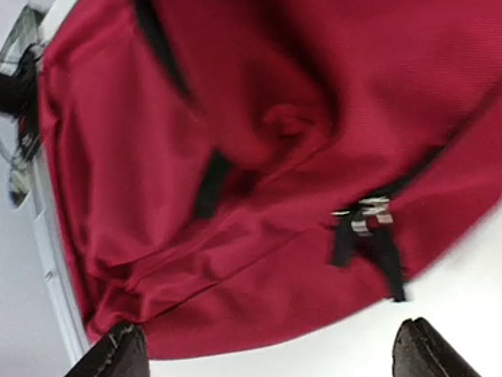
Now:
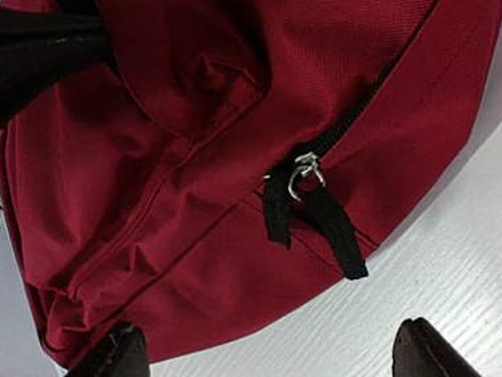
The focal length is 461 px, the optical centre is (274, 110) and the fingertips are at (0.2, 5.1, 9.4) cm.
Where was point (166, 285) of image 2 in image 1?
[223, 290]
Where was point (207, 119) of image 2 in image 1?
[280, 158]
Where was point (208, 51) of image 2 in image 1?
[286, 102]
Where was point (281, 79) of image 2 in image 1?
[354, 131]
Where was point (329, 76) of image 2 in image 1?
[399, 135]
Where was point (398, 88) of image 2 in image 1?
[459, 154]
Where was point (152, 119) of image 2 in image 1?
[228, 151]
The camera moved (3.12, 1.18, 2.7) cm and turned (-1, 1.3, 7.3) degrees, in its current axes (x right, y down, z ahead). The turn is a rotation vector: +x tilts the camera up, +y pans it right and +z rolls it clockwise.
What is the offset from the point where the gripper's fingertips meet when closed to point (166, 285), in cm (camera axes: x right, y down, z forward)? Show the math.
In image 1: (223, 290)
Lens distortion: significant, but it mostly cancels in the depth
Without the rotation = (223, 290) rotated by (1, -1.3, -7.3) degrees = (235, 287)
Parallax in x = 235 - 166 = 69 px
Pixels from centre = 235 - 274 = -39 px
Depth = (focal length × move right - pixels from centre × move ahead) / parallax = (461 × 3.12 - (-39) × 2.7) / 69 = (1438.32 - (-105.3)) / 69 = 1543.62 / 69 = 22.4 cm
Right of the camera ≈ -5.6 cm
Down from the camera ≈ 9.1 cm
From the fingertips = (right, down, depth) - fingertips = (-5.6, 9.1, 22.4) - (0.2, 5.1, 9.4) = (-5.8, 4.0, 13.0) cm
Would closing now pinch that exact spot? no
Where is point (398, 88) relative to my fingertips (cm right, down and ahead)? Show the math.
In image 1: (459, 154)
Lens distortion: too large to triangulate
Depth ≈ 14.8 cm
Right of the camera = (x - centre x) × depth / focal length = (398 - 274) × 14.8 / 461 = 4.0 cm
Down from the camera = (y - centre y) × depth / focal length = (88 - 110) × 14.8 / 461 = -0.7 cm
From the fingertips = (right, down, depth) - fingertips = (4.0, -0.7, 14.8) - (0.2, 5.1, 9.4) = (3.8, -5.8, 5.4) cm
Would closing now pinch that exact spot? no
